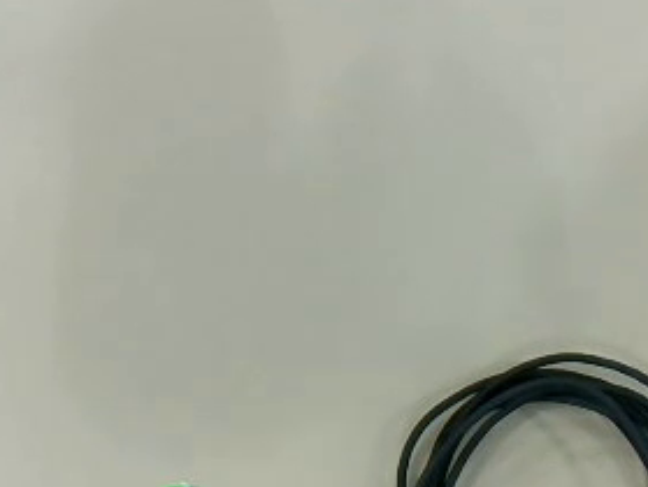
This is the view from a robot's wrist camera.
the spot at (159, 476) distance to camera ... 37.9 centimetres
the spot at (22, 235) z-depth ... 43.5 centimetres
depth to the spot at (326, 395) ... 39.0 centimetres
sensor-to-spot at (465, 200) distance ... 42.8 centimetres
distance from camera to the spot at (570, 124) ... 44.5 centimetres
